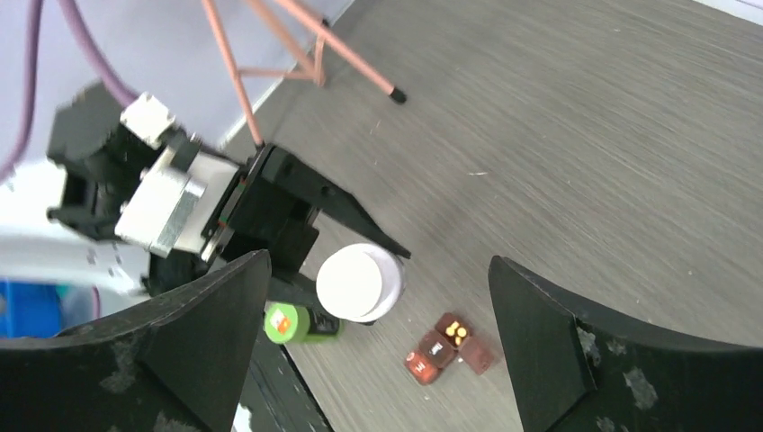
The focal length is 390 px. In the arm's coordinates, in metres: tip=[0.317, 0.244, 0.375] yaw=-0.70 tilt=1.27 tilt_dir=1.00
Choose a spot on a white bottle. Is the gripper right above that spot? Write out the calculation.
White bottle: at (361, 274)
Spot straight below the gripper: (504, 331)
Gap right in the image ≈ -0.039 m
Gap up in the image ≈ 0.012 m
Image right, in the arm's axes = (cos(yaw), sin(yaw)) = (cos(-0.70), sin(-0.70)) = (0.765, -0.644)
Image up, in the arm's axes = (-sin(yaw), cos(yaw)) = (0.644, 0.765)
Move = gap right × image right + gap up × image up = -0.039 × (0.765, -0.644) + 0.012 × (0.644, 0.765) = (-0.022, 0.034) m
New position = tip + move = (0.317, 0.244) + (-0.022, 0.034) = (0.295, 0.278) m
Length of the move = √((-0.022)² + 0.034²) = 0.040 m
Lined up (within 0.02 m)? 0.040 ≥ 0.02, so no
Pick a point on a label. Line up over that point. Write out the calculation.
Label: at (324, 323)
Spot straight below the gripper: (504, 331)
Gap right in the image ≈ -0.220 m
Gap up in the image ≈ 0.013 m
Image right, in the arm's axes = (cos(yaw), sin(yaw)) = (cos(-0.70), sin(-0.70)) = (0.765, -0.644)
Image up, in the arm's axes = (-sin(yaw), cos(yaw)) = (0.644, 0.765)
Move = gap right × image right + gap up × image up = -0.220 × (0.765, -0.644) + 0.013 × (0.644, 0.765) = (-0.160, 0.152) m
New position = tip + move = (0.317, 0.244) + (-0.160, 0.152) = (0.157, 0.396) m
Length of the move = √((-0.160)² + 0.152²) = 0.221 m
Lined up before moving (within 0.02 m)? 0.221 ≥ 0.02, so no
